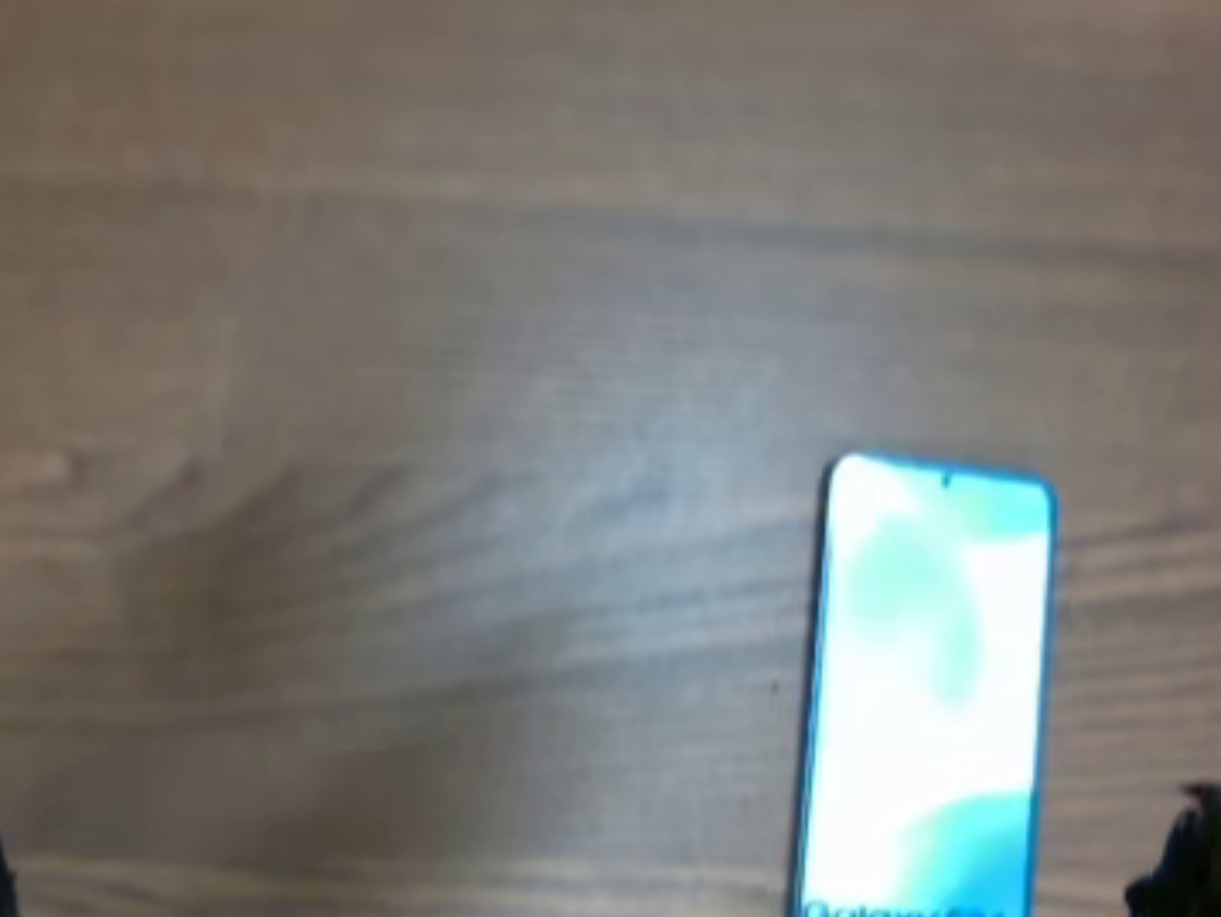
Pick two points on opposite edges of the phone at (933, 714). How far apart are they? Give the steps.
True size ≈ 7.6 cm
Edge pixels: (811, 704), (1042, 723)
Size in pixels = √((1042 − 811)² + (723 − 704)²) = 232 px
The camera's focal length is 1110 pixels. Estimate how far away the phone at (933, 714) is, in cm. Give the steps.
Distance = focal length × true size / size in pixels = 1110 × 7.6 / 232 = 36.4 cm
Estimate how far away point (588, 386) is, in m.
0.36
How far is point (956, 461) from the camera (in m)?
0.37
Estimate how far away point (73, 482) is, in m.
0.34
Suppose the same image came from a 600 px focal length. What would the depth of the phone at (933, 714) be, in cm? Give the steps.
Distance = focal length × true size / size in pixels = 600 × 7.6 / 232 = 19.7 cm
